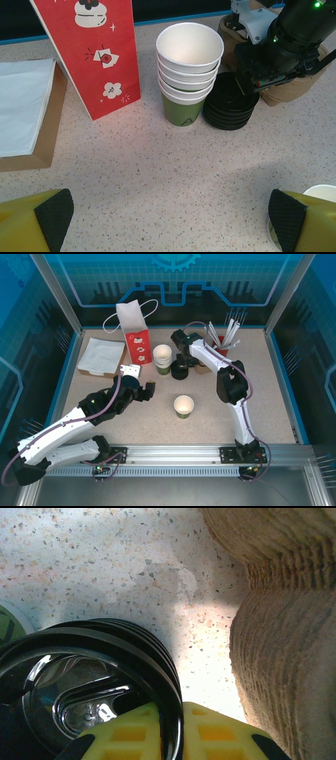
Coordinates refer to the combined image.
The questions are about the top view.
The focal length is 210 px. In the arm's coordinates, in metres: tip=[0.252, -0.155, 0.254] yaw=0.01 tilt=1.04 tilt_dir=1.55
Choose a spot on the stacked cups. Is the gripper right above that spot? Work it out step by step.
Stacked cups: pixel (189, 68)
Where the gripper would land: (162, 237)
Offset right in the image ≈ 0.025 m
Offset up in the image ≈ 0.171 m
Image right, in the arm's axes = (cos(yaw), sin(yaw)) = (cos(0.01), sin(0.01)) = (1.000, 0.010)
Image up, in the arm's axes = (-sin(yaw), cos(yaw)) = (-0.010, 1.000)
Move = offset right × image right + offset up × image up = 0.025 × (1.000, 0.010) + 0.171 × (-0.010, 1.000) = (0.023, 0.171) m
Target = tip + move = (0.252, -0.155) + (0.023, 0.171) = (0.275, 0.016) m
Distance to move = √(0.023² + 0.171²) = 0.173 m
Lined up (within 0.02 m)? 0.173 ≥ 0.02, so no
